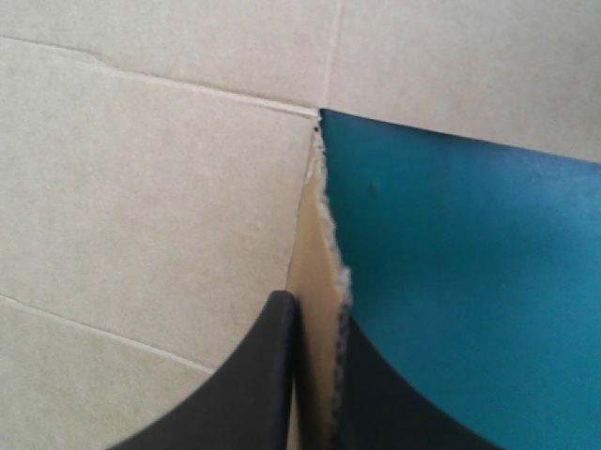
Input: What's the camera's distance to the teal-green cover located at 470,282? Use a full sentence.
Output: The teal-green cover located at 470,282 appears at a camera distance of 14.5 centimeters.
